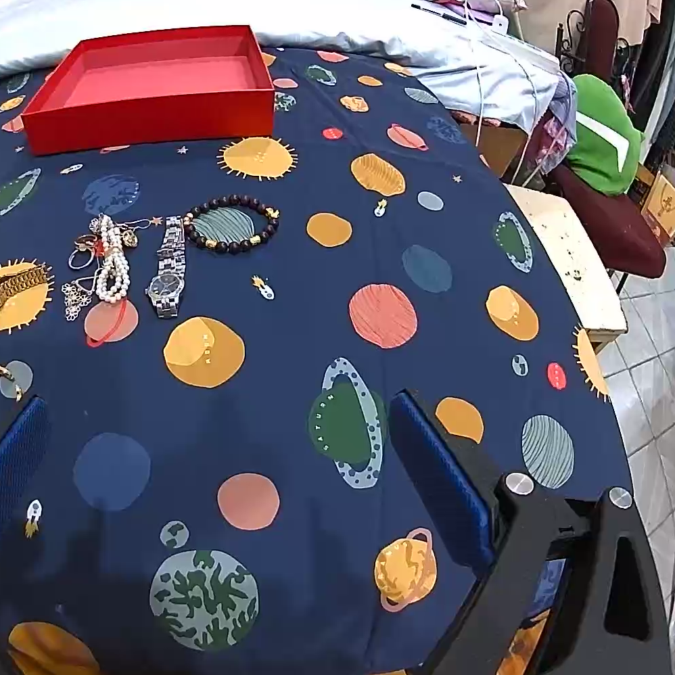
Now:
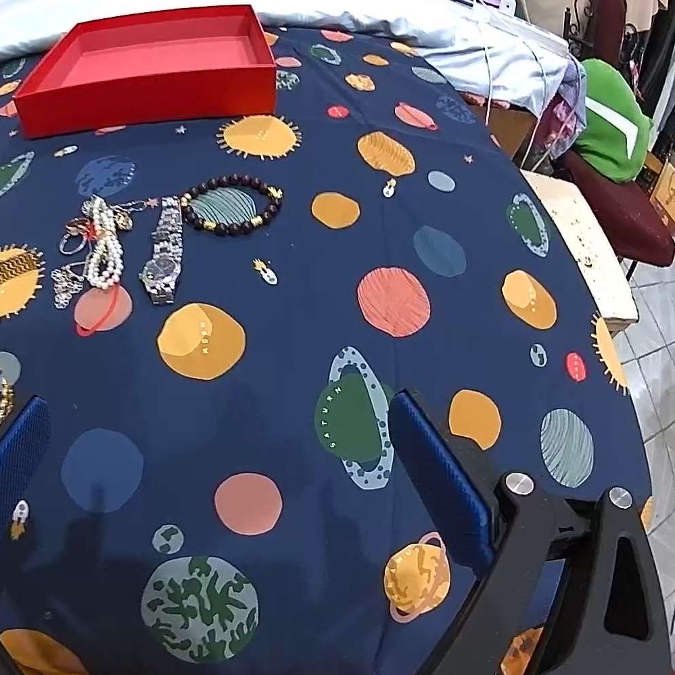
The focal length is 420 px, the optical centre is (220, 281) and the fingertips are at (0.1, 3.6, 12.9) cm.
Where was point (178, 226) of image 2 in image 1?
[182, 244]
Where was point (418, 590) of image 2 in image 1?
[406, 581]
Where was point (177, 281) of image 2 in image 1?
[181, 296]
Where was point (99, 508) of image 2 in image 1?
[106, 507]
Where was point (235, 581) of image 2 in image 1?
[237, 572]
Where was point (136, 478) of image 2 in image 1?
[144, 478]
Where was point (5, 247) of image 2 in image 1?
[15, 261]
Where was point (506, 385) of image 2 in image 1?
[489, 393]
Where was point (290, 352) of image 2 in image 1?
[286, 363]
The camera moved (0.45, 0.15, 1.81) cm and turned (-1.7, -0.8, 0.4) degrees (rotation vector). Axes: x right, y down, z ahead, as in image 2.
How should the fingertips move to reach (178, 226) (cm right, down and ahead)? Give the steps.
Match in image 1: (182, 244)
Lens distortion: small
With the camera's turn undone = (182, 244) rotated by (1.7, 0.8, -0.4) degrees = (187, 232)
Disparity in x = 187 - 178 = 9 px, too small to triangulate
Depth ≈ 27.6 cm
Right of the camera = (x - centre x) · depth / focal length = (178 - 220) · 27.6 / 420 = -2.8 cm
Down from the camera = (y - centre y) · depth / focal length = (226 - 281) · 27.6 / 420 = -3.6 cm
Offset = (right, down, depth) - fingertips = (-2.8, -3.6, 27.6) - (0.1, 3.6, 12.9) = (-2.9, -7.2, 14.7) cm
Between the fingers? no
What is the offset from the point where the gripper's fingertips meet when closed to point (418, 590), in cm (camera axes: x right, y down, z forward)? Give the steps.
Match in image 1: (406, 581)
Lens distortion: too large to triangulate
Depth ≈ 13.7 cm
Right of the camera ≈ 9.1 cm
Down from the camera ≈ 14.1 cm
Offset = (right, down, depth) - fingertips = (9.1, 14.1, 13.7) - (0.1, 3.6, 12.9) = (9.0, 10.5, 0.8) cm
Between the fingers? no
